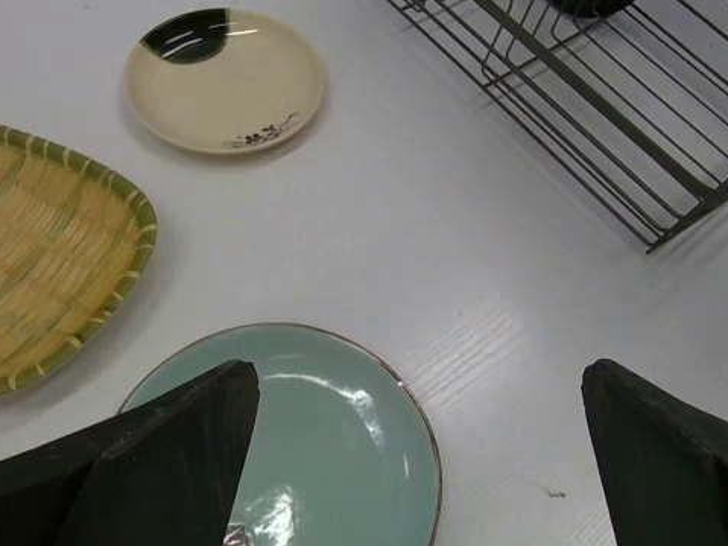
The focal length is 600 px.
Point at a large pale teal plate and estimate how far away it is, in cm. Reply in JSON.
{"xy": [339, 496], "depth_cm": 35.7}
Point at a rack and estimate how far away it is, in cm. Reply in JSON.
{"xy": [667, 101], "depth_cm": 56.0}
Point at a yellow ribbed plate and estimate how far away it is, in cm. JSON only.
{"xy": [52, 230], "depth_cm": 39.3}
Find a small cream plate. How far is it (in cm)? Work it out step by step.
Pixel: (221, 79)
Edges: (125, 80), (322, 80)
Size in the image = 322 − 125 = 197 px
Real size ≈ 15.1 cm
Depth = focal length × real size ÷ size in the image = 600 × 15.1 ÷ 197 = 46.0 cm
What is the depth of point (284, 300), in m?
0.410
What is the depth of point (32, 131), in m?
0.434
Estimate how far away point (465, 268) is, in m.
0.446
